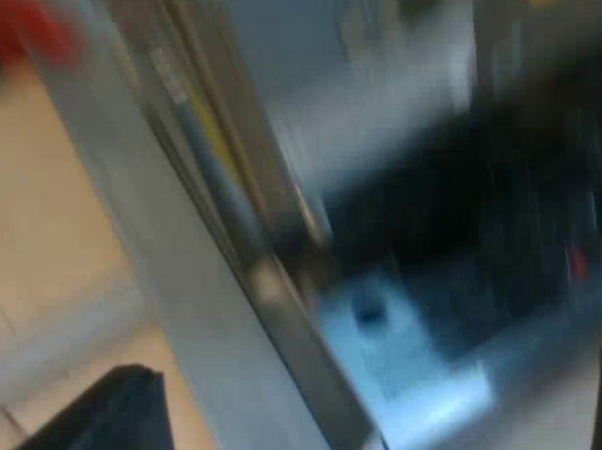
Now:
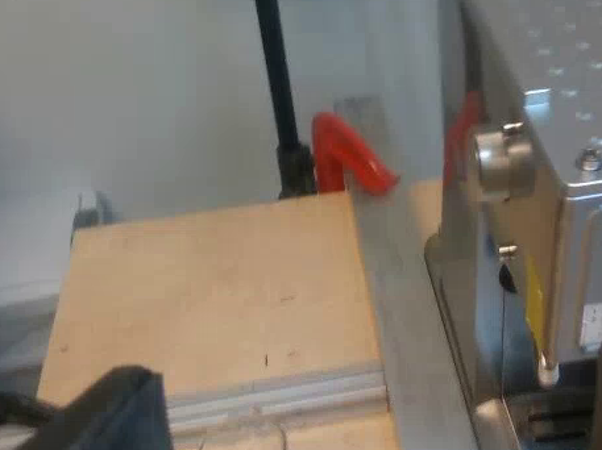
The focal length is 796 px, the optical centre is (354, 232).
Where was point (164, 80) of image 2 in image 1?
out of view
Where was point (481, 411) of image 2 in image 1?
[262, 296]
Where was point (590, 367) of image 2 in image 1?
[367, 204]
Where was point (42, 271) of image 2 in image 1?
out of view
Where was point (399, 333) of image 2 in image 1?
[147, 239]
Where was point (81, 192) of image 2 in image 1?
out of view
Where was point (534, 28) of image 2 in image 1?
out of view
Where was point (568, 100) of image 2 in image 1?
out of view
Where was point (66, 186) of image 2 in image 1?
out of view
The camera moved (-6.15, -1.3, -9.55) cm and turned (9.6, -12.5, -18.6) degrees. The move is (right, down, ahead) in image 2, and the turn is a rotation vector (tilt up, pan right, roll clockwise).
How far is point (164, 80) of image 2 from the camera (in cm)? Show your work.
Match in image 1: out of view, so can't triangulate
Estimated depth: about 129.2 cm
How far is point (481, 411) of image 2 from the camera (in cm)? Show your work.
Match in image 1: (262, 296)
Lens distortion: small
Without the rotation = (262, 296) rotated by (-9.6, 12.5, 18.6) degrees = (396, 425)
Disparity in x = 396 - 481 = -85 px
Pixels from centre = 396 - 354 = 42 px
Depth = (focal length * move right - pixels from centre * move ahead) / disparity = (796 * (-6.15) - 42 * (-9.55)) / (-85) = (-4895.4 - (-401.1)) / (-85) = -4494.3 / (-85) = 52.9 cm
